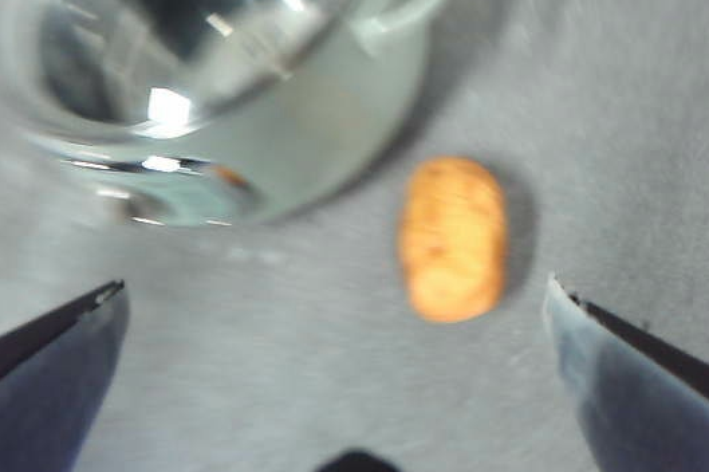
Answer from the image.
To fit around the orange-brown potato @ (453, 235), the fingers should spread 55 millimeters.
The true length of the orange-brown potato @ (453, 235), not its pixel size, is 88 millimeters.
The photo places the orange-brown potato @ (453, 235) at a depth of 306 millimeters.
